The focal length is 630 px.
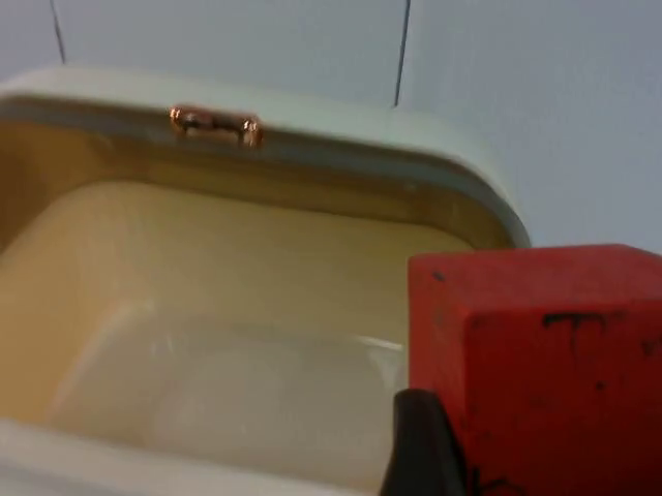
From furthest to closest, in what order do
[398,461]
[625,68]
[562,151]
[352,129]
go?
[562,151], [625,68], [352,129], [398,461]

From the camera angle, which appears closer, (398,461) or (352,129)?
(398,461)

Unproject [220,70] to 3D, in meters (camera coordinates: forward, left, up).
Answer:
(0.588, 0.101, 0.182)

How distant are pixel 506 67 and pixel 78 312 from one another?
387mm

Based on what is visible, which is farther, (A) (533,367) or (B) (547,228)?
(B) (547,228)

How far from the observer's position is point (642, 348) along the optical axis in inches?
3.69

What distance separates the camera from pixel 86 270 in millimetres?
507

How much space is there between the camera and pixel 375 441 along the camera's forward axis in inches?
18.74

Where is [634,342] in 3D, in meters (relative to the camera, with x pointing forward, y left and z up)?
(0.094, -0.045, -0.011)

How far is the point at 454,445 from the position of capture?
0.325 ft

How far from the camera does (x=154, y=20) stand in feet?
1.94

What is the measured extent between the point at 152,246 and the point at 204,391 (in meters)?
0.13

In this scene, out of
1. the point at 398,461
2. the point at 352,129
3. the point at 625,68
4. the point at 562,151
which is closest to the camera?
the point at 398,461

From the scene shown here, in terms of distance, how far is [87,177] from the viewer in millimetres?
461

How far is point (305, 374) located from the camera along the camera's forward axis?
0.52m

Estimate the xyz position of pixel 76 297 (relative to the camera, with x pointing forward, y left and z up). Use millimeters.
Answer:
(508, 203, -25)

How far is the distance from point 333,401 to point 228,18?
1.118 feet

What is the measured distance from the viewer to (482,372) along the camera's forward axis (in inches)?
3.76

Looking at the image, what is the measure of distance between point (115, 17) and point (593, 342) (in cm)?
62.6

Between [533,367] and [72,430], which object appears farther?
[72,430]

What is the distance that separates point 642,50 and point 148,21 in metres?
0.42

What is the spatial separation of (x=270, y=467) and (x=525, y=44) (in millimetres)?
359

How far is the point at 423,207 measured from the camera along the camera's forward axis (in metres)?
0.33
